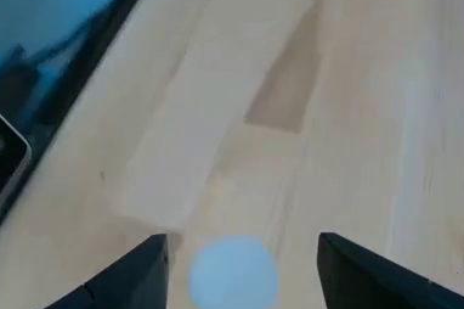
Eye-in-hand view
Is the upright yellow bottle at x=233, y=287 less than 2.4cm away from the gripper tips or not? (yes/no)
Yes.
